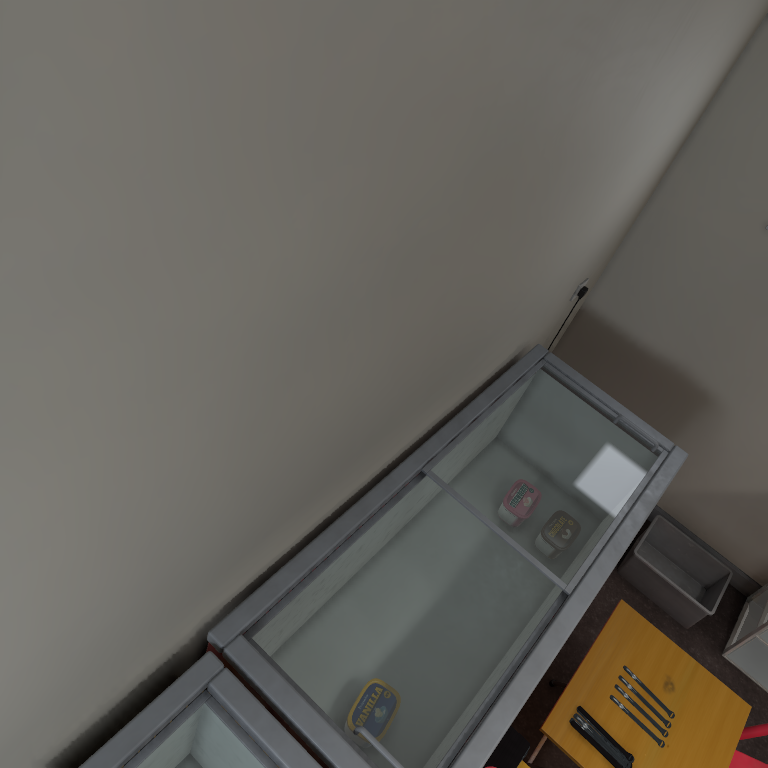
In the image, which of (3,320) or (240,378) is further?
(240,378)

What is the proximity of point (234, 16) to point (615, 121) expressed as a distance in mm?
1375

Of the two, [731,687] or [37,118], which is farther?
[731,687]

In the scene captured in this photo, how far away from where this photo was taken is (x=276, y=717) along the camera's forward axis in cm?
170.4

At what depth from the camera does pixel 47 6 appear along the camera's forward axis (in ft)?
1.616

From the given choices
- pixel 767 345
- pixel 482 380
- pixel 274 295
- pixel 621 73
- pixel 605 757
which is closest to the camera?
pixel 274 295

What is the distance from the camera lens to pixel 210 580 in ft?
5.211

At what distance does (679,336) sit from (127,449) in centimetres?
262.6

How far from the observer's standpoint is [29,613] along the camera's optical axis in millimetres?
1031

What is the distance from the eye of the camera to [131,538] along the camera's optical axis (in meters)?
1.136

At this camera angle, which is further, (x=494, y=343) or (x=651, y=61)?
(x=494, y=343)

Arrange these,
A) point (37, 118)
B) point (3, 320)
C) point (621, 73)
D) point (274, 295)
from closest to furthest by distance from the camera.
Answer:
point (37, 118)
point (3, 320)
point (274, 295)
point (621, 73)

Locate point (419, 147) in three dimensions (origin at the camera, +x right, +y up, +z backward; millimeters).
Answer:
(51, 341, -1051)

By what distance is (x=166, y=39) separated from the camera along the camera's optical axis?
1.922ft

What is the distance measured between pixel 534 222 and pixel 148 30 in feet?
4.393

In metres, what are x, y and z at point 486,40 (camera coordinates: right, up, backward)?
(0.141, 0.472, -1.003)

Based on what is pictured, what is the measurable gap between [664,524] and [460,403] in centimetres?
144.0

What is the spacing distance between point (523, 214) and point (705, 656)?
238.2 cm

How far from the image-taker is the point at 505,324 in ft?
7.447

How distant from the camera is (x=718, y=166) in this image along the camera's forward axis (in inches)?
104.24

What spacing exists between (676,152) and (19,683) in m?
2.605

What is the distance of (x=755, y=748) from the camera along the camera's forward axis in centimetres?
290.4

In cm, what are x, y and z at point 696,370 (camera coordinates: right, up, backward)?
(131.2, 5.7, -306.2)
